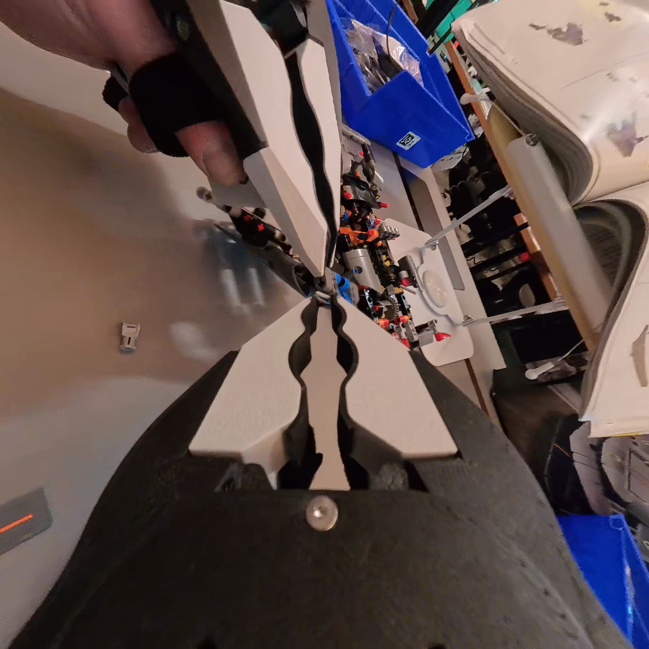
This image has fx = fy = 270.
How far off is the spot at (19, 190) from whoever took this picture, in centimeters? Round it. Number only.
15

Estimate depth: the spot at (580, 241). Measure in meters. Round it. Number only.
0.26

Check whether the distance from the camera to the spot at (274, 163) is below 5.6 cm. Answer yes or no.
No

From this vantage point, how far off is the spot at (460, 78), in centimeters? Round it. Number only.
161

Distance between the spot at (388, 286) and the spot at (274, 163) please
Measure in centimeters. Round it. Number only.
21

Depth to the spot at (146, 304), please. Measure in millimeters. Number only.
167

